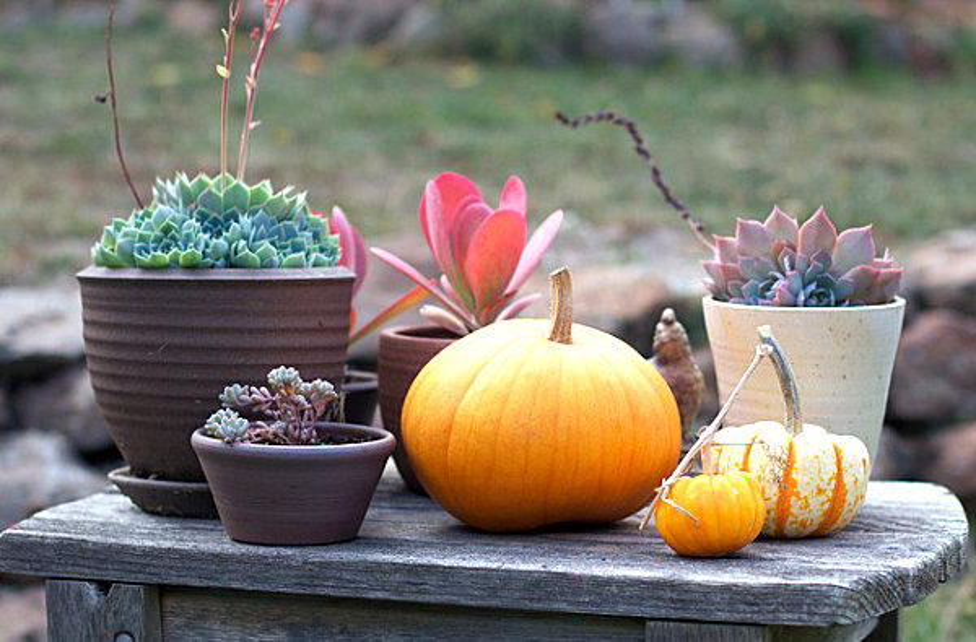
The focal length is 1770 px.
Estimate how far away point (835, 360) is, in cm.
135.2
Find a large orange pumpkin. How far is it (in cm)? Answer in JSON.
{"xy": [542, 423], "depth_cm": 125.5}
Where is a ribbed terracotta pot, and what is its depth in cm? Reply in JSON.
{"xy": [202, 348], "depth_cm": 130.0}
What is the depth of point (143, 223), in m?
1.339
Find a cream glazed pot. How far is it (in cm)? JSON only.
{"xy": [815, 360], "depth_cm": 135.1}
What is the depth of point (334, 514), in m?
1.250
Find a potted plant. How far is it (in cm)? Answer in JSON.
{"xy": [797, 307], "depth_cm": 135.0}
